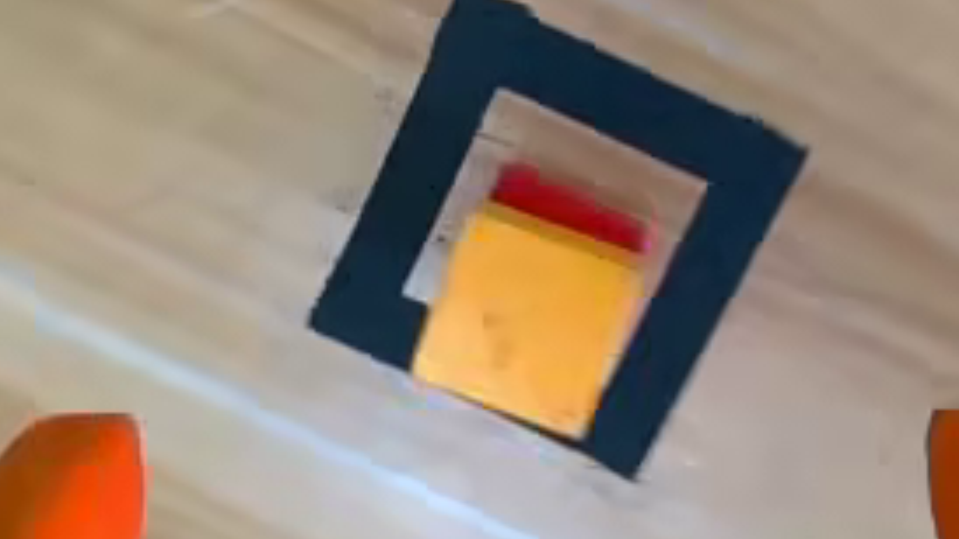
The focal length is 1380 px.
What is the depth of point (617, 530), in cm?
38.9
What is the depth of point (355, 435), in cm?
39.1
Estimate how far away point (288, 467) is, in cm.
39.4
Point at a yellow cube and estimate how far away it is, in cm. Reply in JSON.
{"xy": [533, 309], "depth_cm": 30.0}
